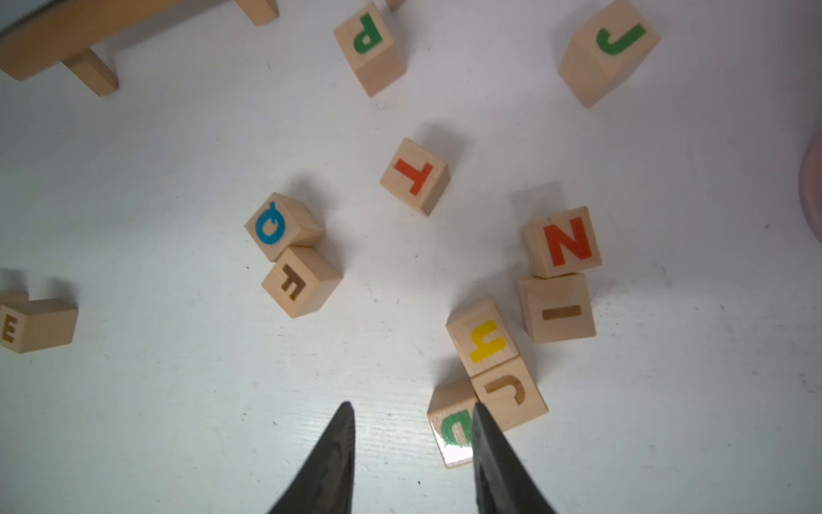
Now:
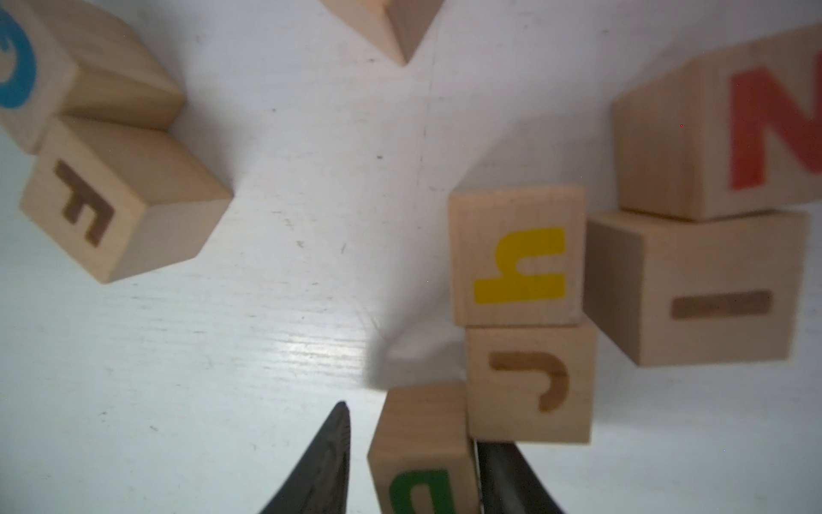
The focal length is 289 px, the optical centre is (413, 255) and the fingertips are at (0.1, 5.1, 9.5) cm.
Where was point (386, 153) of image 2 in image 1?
[419, 254]
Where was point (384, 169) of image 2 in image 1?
[418, 262]
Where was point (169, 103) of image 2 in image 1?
[319, 235]
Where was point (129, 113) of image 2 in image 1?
[306, 242]
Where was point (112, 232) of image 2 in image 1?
[302, 293]
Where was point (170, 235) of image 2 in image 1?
[319, 296]
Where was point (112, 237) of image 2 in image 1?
[302, 296]
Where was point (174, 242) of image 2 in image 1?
[318, 300]
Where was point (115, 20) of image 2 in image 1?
[300, 203]
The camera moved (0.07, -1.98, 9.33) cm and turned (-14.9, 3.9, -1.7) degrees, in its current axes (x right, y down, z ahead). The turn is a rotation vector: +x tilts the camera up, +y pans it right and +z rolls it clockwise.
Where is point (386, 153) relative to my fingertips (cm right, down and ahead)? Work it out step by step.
Match in image 1: (419, 254)
Lens distortion: small, but non-square pixels can throw off triangulation
Depth by eye ≈ 9.2 cm
Right of the camera ≈ -0.9 cm
Down from the camera ≈ -3.0 cm
From the fingertips = (right, down, depth) - fingertips = (-0.9, -3.0, 9.2) - (0.1, 5.1, 9.5) = (-1.0, -8.1, -0.3) cm
Would the fingertips close on that exact spot? no
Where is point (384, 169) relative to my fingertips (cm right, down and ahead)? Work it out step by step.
Match in image 1: (418, 262)
Lens distortion: small, but non-square pixels can throw off triangulation
Depth by eye ≈ 9.3 cm
Right of the camera ≈ -0.9 cm
Down from the camera ≈ -2.6 cm
From the fingertips = (right, down, depth) - fingertips = (-0.9, -2.6, 9.3) - (0.1, 5.1, 9.5) = (-1.0, -7.7, -0.2) cm
Would the fingertips close on that exact spot? no
